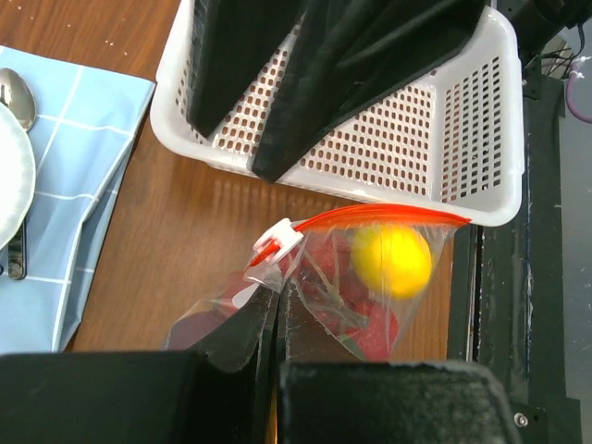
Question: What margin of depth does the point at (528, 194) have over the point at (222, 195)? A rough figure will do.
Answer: 8 cm

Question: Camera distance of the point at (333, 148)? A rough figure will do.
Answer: 43 cm

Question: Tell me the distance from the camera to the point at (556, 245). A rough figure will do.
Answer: 46 cm

